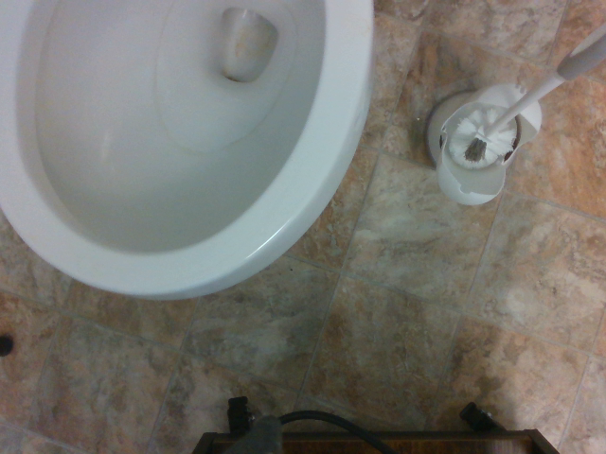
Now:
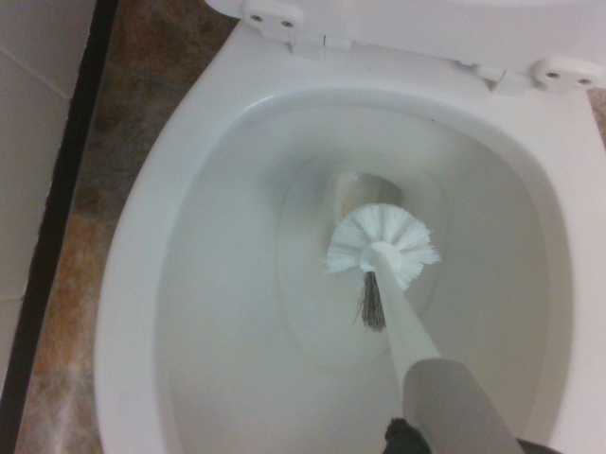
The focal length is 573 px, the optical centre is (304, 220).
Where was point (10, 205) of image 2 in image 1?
out of view
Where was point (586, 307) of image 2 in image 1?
[320, 73]
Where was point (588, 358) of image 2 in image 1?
[313, 108]
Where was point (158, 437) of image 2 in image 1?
[7, 130]
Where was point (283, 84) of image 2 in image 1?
out of view
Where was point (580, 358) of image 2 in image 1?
[309, 109]
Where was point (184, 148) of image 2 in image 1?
out of view
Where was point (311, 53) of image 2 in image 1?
out of view
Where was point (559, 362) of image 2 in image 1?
[302, 116]
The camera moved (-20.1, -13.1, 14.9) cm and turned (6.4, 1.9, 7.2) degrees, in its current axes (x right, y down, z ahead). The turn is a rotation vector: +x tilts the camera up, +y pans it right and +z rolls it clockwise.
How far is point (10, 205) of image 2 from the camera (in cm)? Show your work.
Match in image 1: out of view, so can't triangulate
Estimated depth ~ 64.8 cm
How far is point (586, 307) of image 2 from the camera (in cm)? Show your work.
Match in image 1: (320, 73)
Lens distortion: small
Without the rotation = (320, 73) rotated by (-6.4, -1.9, -7.2) degrees = (287, 140)
Parallax in x = 287 - 586 = -299 px
Pixels from centre = 287 - 304 = -17 px
Depth = (focal length * move right - pixels from centre * move ahead) / parallax = (573 * (-20.1) - (-17) * 14.9) / (-299) = (-11517.3 - (-253.3)) / (-299) = -11264 / (-299) = 37.7 cm
